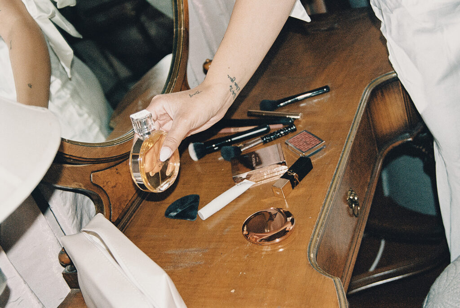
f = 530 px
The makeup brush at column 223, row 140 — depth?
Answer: 84.7 cm.
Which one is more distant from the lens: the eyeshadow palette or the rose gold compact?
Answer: The eyeshadow palette.
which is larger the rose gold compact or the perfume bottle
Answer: The perfume bottle.
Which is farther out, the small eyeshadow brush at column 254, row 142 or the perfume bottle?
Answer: The small eyeshadow brush.
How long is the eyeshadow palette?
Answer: 5.8 cm.
